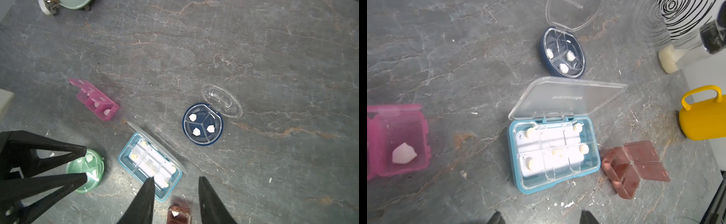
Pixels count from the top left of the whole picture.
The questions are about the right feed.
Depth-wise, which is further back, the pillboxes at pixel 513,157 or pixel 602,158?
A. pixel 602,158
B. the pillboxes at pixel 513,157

A

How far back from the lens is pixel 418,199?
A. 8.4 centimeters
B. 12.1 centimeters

B

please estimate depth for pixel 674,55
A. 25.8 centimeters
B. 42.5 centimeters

B

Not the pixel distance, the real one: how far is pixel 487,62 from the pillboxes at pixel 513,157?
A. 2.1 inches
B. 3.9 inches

B

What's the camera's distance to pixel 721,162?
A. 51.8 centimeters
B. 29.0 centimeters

A

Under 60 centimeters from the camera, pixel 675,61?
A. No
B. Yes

B

